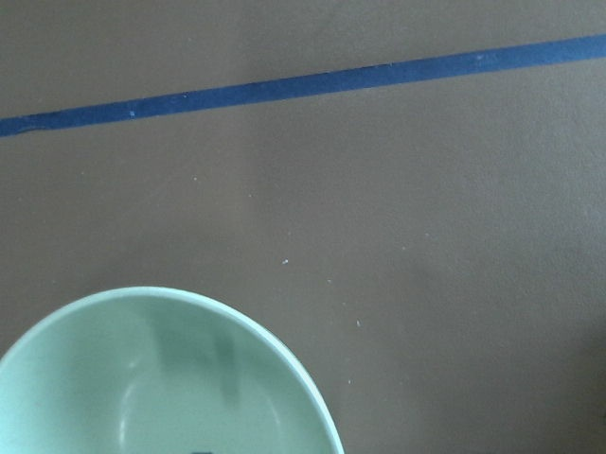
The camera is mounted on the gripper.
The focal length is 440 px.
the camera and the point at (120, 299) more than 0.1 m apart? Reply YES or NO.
YES
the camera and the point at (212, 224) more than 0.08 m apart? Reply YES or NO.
YES
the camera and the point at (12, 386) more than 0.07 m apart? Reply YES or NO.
YES
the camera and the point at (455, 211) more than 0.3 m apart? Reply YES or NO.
NO
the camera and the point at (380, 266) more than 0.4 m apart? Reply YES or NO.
NO
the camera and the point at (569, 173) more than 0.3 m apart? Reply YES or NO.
NO
